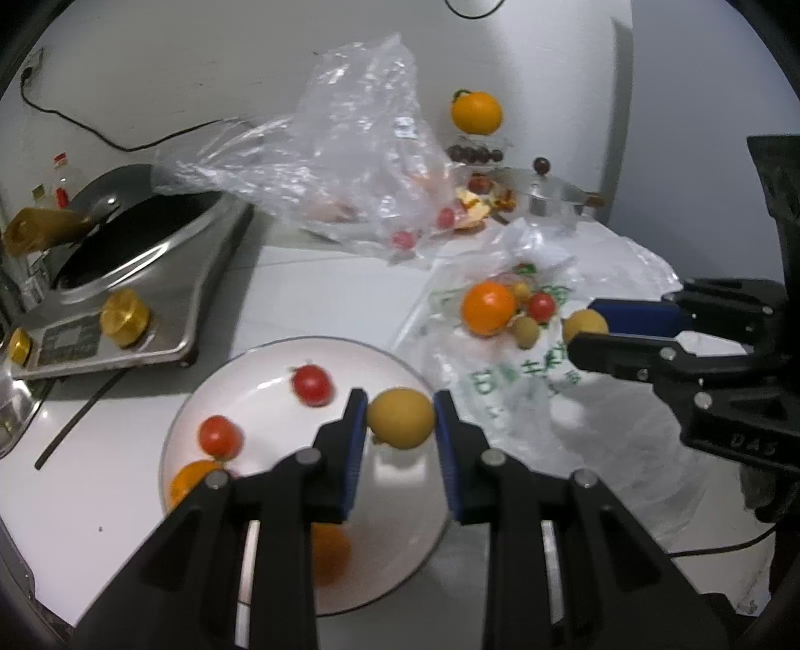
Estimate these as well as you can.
**Question:** Give the 3D distance separating the white plate at [398, 517] and the orange at [490, 305]. [cm] Roughly is fine. Just the number.
**Answer:** 16

**Question:** Is the yellow fruit at [401, 418] more than 6.2 centimetres wide, edge to edge? Return a boolean.
**Answer:** False

**Question:** Distance of the red tomato at [312, 384] from the lens? [cm] Roughly is fine. Just the number.
**Answer:** 19

